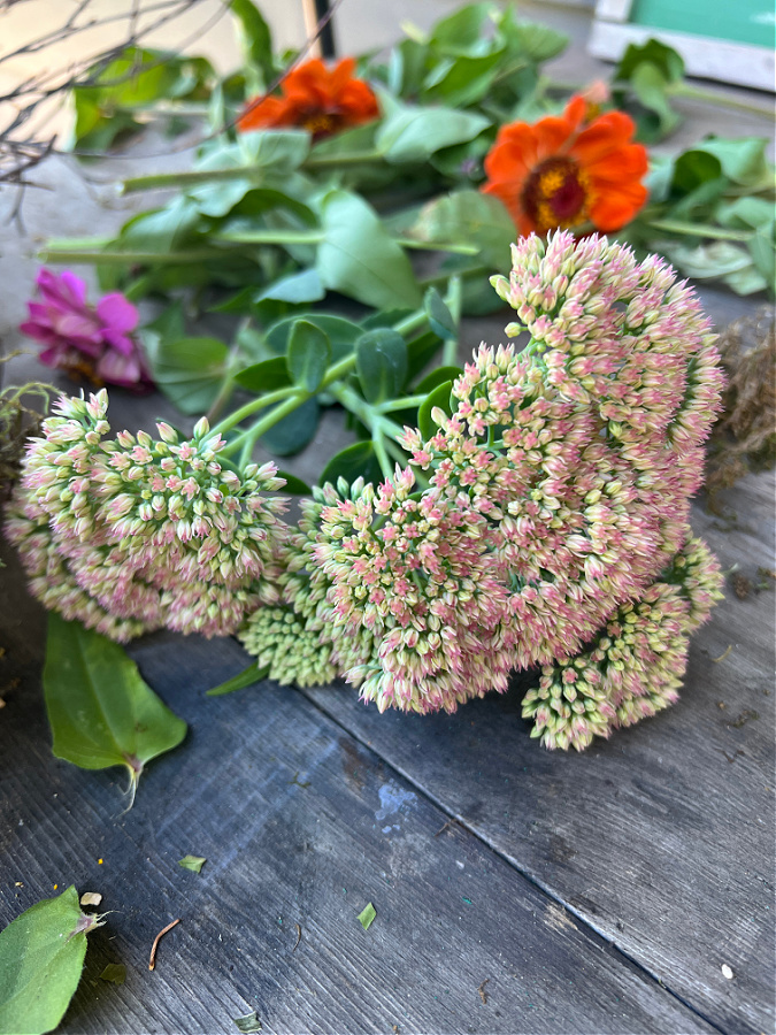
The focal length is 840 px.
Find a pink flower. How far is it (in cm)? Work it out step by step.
Location: (86, 332)
Endpoints: (36, 282), (151, 385)
Apparent size = sqrt((151 - 36)**2 + (385 - 282)**2) = 154 px
Actual size ~ 5.3 cm
Distance = focal length * actual size / apparent size = 840 * 5.3 / 154 = 28.9 cm
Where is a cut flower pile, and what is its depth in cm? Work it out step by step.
Location: (438, 526)
Endpoints: (30, 566), (702, 462)
Apparent size = sqrt((702 - 30)**2 + (566 - 462)**2) = 680 px
Actual size ~ 16.7 cm
Distance = focal length * actual size / apparent size = 840 * 16.7 / 680 = 20.6 cm
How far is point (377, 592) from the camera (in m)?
0.197
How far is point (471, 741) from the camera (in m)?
0.224
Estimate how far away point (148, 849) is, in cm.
21.2
